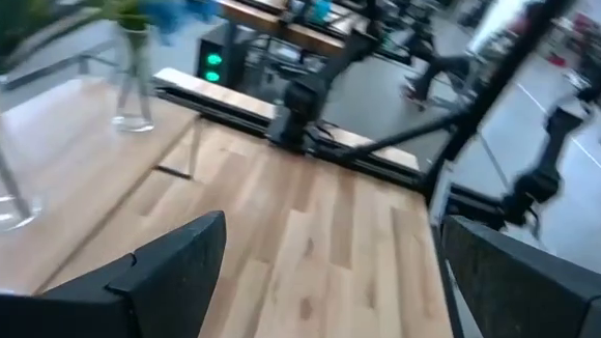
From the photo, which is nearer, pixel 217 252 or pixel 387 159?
pixel 217 252

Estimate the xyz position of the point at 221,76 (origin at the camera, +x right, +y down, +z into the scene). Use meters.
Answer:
(-0.464, -0.543, 1.987)

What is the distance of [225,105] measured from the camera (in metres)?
0.865

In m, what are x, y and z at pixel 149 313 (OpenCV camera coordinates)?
(-0.029, 0.028, 0.066)

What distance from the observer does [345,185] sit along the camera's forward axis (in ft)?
2.560

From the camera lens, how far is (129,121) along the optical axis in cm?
49.4

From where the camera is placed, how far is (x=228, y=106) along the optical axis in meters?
0.866

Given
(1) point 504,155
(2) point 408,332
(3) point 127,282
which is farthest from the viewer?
(1) point 504,155

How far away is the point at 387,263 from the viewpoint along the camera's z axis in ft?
2.059

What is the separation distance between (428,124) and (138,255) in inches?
29.55

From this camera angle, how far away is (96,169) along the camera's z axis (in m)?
0.411

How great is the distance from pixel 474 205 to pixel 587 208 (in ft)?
9.993

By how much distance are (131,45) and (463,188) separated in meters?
0.825

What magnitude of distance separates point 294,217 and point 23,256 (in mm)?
422

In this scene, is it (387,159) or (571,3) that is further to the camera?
(387,159)

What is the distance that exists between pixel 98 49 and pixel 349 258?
9.242ft

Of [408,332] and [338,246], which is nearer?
[408,332]

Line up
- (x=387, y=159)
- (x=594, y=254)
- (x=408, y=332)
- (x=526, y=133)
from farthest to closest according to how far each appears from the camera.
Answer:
(x=526, y=133) → (x=594, y=254) → (x=387, y=159) → (x=408, y=332)

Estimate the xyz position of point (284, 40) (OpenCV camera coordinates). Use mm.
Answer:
(-80, -639, 1686)

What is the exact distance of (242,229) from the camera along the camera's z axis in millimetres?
593

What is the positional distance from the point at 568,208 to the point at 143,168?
3.548 metres

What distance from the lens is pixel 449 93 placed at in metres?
3.533

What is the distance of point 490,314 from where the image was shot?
0.082 metres
